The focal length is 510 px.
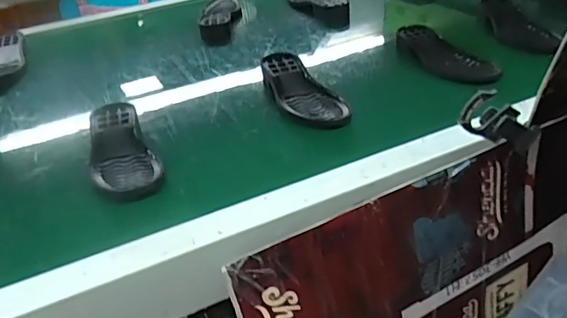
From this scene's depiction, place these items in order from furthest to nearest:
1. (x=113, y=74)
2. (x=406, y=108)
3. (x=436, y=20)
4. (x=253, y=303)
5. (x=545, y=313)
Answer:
(x=436, y=20)
(x=113, y=74)
(x=406, y=108)
(x=545, y=313)
(x=253, y=303)

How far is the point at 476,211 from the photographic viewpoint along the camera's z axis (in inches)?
22.61

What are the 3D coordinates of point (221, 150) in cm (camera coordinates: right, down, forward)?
(-7.5, -1.0, 61.0)

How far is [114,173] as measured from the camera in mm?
576

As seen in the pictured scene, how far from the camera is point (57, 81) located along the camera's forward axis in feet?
2.743

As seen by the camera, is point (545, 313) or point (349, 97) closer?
point (545, 313)

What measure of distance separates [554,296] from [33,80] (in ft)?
2.718

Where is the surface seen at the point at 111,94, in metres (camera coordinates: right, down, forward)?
(-0.266, -0.100, 0.780)

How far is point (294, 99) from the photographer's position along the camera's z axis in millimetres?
691

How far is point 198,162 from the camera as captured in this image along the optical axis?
0.593 m

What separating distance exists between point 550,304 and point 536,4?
2.745ft

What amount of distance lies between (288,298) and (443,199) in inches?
7.67

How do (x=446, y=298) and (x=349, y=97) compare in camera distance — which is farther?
(x=349, y=97)

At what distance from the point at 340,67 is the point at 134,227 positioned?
1.390 ft

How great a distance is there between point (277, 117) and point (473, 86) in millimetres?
287

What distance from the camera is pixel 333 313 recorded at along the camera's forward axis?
526mm

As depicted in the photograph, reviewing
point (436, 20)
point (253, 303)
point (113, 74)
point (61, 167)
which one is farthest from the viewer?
point (436, 20)

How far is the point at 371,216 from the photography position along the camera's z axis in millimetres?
507

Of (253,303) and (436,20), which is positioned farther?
(436,20)

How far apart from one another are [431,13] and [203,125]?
36.40 inches

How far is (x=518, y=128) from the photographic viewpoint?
53.9cm

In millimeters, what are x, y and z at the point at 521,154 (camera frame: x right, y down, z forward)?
(268, -5, 569)

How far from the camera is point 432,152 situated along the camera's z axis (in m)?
0.556
